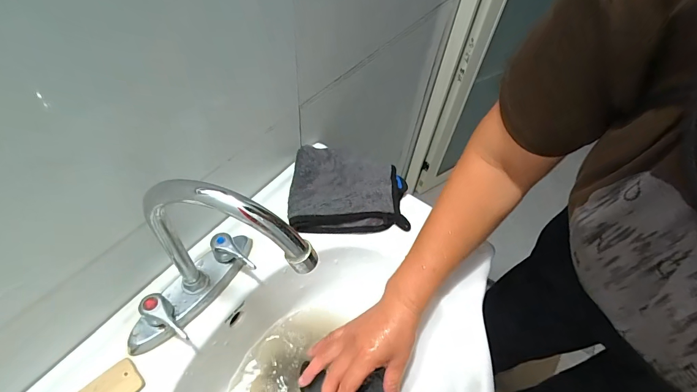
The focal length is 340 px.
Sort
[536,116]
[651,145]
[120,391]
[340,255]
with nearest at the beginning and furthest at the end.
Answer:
[651,145], [536,116], [120,391], [340,255]

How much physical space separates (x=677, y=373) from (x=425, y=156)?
116.4cm

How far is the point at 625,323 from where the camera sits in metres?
0.283

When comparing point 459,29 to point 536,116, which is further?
point 459,29

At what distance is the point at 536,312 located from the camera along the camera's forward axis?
57.1 centimetres

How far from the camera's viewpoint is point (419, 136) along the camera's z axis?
128.9 cm

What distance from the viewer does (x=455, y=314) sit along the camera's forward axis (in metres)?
0.471

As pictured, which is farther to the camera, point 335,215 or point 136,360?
point 335,215

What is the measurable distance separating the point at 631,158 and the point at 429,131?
3.482 feet

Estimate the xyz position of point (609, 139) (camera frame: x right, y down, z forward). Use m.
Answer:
(0.203, -0.044, 0.267)

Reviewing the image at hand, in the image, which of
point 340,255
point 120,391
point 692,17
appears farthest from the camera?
point 340,255

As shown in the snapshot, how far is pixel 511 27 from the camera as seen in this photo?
40.86 inches

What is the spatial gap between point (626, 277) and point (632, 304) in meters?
0.025

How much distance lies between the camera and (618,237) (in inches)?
10.33

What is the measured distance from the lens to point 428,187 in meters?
1.530

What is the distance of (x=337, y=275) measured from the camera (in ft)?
1.734

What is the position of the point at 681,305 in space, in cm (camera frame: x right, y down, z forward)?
(21.4, 7.0, 22.1)

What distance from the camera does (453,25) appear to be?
3.086ft

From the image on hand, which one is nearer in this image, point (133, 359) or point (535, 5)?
point (133, 359)

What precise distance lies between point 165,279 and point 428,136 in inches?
41.94

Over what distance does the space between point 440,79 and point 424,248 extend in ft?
2.717

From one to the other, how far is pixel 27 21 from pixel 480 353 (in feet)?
2.147

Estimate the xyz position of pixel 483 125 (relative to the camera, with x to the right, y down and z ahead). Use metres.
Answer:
(0.150, -0.078, 0.382)
